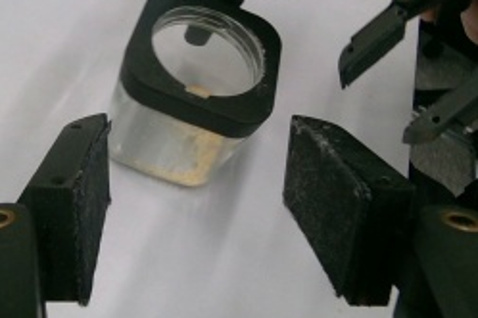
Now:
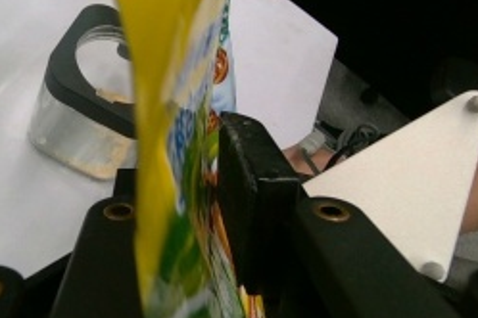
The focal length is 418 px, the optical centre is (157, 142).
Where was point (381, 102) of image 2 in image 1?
[447, 53]
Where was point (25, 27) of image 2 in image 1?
[79, 26]
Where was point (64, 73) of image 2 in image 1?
[143, 69]
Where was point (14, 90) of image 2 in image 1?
[78, 98]
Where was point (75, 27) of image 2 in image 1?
[147, 13]
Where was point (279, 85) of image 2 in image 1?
hidden
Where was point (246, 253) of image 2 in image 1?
on the gripper
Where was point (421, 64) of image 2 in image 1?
out of view
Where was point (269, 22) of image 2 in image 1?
out of view
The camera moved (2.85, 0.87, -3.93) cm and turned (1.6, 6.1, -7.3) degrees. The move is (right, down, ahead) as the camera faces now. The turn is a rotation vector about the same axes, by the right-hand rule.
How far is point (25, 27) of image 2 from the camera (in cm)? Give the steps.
Same point in image 1: (79, 26)
Lens distortion: small
Without the rotation = (79, 26) rotated by (-1.6, -6.1, 7.3) degrees = (48, 24)
Shift in x = 48 − 25 = 23 px
Pixels from centre = 48 − 157 = -109 px
Depth = (focal length × move right − pixels from centre × move ahead) ÷ shift = (418 × 2.85 − (-109) × (-3.93)) ÷ 23 = (1191.3 − 428.37) ÷ 23 = 762.93 ÷ 23 = 33.2 cm
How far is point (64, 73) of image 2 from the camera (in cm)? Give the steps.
Same point in image 1: (143, 69)
Lens distortion: small
Without the rotation = (143, 69) rotated by (-1.6, -6.1, 7.3) degrees = (107, 76)
Shift in x = 107 − 64 = 43 px
Pixels from centre = 107 − 157 = -50 px
Depth = (focal length × move right − pixels from centre × move ahead) ÷ shift = (418 × 2.85 − (-50) × (-3.93)) ÷ 43 = (1191.3 − 196.5) ÷ 43 = 994.8 ÷ 43 = 23.1 cm
